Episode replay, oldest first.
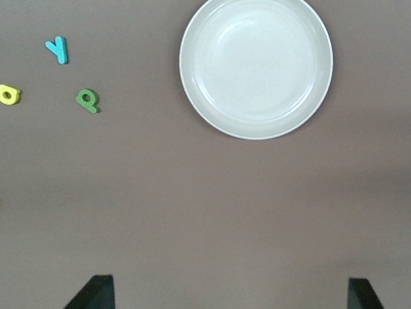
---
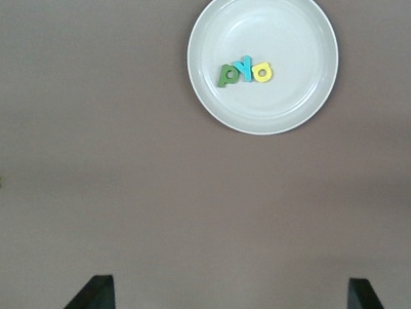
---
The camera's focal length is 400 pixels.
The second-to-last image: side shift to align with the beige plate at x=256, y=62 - right 1 cm
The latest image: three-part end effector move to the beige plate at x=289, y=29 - right 5 cm, up 17 cm, forward 38 cm
